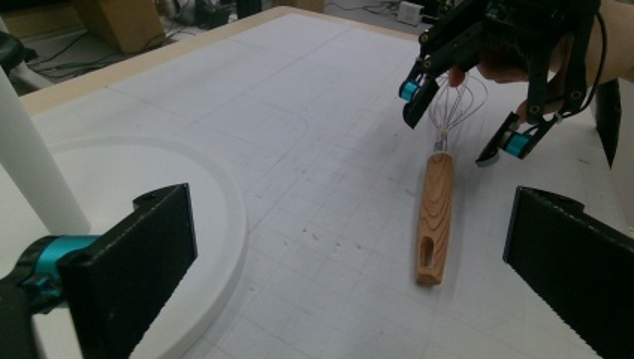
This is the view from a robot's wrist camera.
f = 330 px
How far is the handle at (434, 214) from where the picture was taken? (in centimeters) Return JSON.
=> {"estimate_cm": 22.3}
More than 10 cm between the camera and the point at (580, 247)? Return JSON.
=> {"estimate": false}
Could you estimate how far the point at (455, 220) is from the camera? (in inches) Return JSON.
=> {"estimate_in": 9.7}
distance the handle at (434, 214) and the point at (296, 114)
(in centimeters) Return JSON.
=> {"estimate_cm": 18.6}
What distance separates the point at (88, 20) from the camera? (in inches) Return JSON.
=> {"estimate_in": 69.4}
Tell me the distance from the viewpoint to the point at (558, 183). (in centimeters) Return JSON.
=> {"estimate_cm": 29.4}
